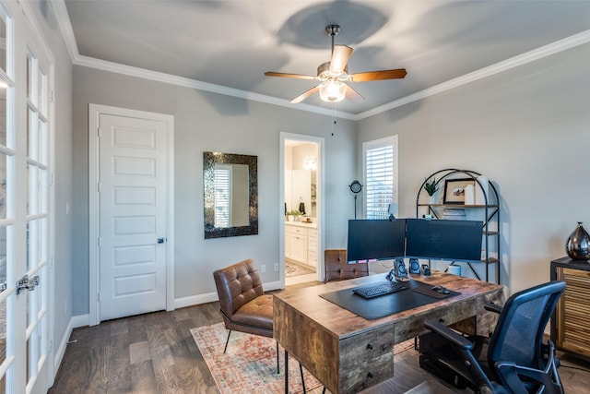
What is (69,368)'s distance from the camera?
236 cm

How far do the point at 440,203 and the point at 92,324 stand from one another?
4348 millimetres

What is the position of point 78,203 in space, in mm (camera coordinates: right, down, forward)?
(-2301, 69, 3078)

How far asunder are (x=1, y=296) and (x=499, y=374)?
89.7 inches

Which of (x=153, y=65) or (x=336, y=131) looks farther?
(x=336, y=131)

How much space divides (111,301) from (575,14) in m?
5.17

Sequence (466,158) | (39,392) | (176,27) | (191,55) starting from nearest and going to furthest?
(39,392) < (176,27) < (191,55) < (466,158)

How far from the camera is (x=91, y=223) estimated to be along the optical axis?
10.3 ft

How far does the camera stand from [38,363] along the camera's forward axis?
1867mm

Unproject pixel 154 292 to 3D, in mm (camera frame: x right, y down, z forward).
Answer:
(-1691, 1153, 3479)

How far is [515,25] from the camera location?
2.49 meters

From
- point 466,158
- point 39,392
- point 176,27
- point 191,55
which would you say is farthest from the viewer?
point 466,158

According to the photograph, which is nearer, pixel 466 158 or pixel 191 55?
pixel 191 55

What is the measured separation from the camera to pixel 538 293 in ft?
4.40

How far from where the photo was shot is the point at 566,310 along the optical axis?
7.95 ft

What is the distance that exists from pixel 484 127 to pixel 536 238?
1.34 metres

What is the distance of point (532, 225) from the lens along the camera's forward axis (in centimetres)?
299

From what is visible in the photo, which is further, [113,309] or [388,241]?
[113,309]

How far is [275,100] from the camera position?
4293 millimetres

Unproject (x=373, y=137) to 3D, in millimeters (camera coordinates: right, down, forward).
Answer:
(1331, -996, 4883)

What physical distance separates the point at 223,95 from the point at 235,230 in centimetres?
183

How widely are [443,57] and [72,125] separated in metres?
3.99

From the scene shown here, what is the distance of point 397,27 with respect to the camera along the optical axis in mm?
2523
